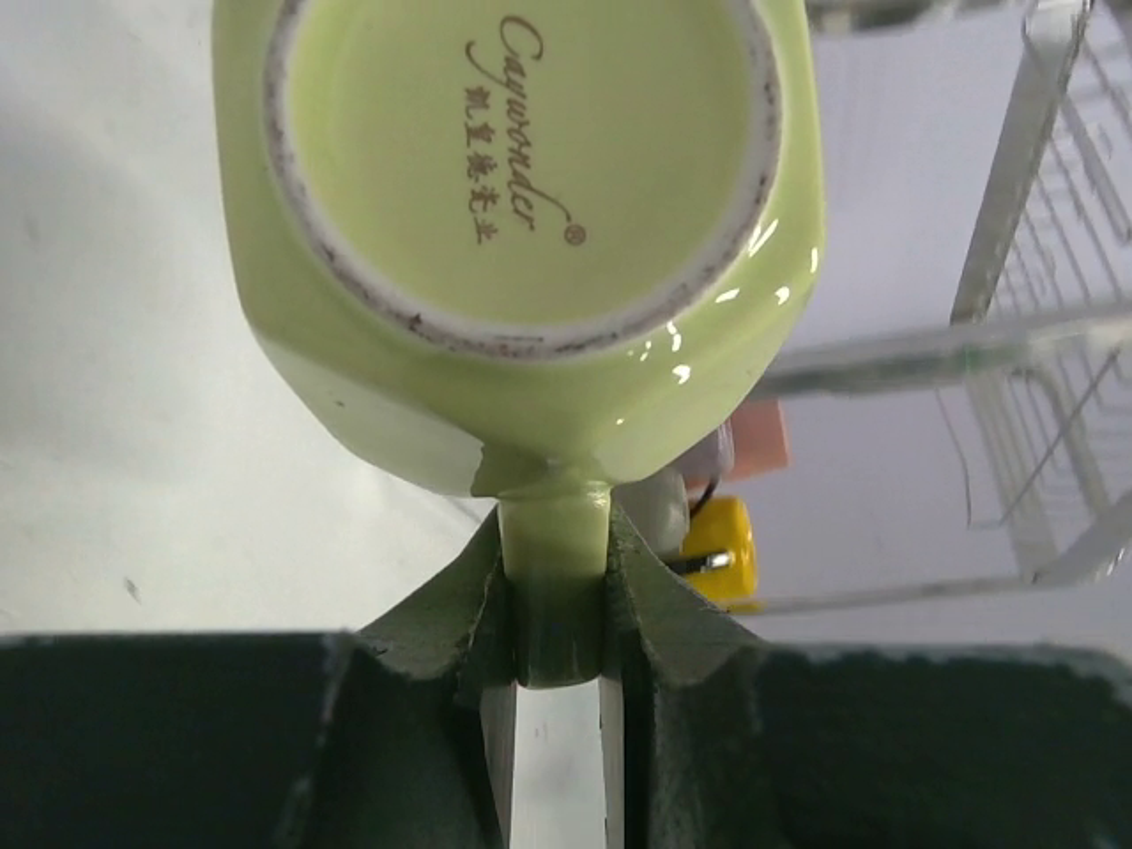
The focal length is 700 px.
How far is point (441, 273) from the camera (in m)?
0.09
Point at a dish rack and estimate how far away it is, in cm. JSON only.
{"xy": [1028, 266], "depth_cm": 55.5}
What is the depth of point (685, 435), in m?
0.11
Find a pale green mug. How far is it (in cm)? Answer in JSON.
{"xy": [527, 221], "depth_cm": 8.9}
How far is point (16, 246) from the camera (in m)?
0.16
